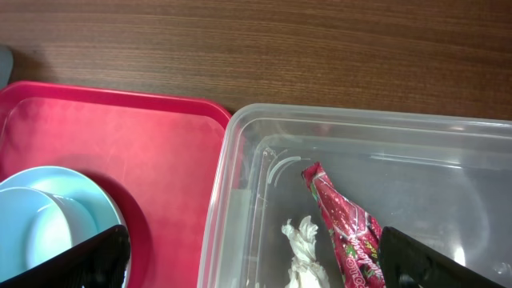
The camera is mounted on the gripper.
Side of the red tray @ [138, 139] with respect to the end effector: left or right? left
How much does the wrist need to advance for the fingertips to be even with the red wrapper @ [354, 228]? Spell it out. four inches
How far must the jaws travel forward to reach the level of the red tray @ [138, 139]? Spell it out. seven inches
